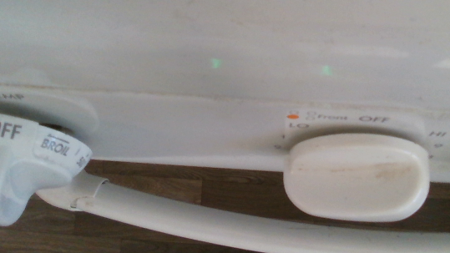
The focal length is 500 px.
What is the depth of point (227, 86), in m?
0.146
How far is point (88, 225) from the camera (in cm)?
103.7
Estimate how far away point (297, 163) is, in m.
0.182
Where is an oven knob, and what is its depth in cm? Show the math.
Position in the image: (355, 177)
Edges: (284, 177), (428, 177)
Apparent size = 428 − 284 = 144 px
Real size ≈ 5.0 cm
Depth = focal length × real size ÷ apparent size = 500 × 5.0 ÷ 144 = 17.4 cm
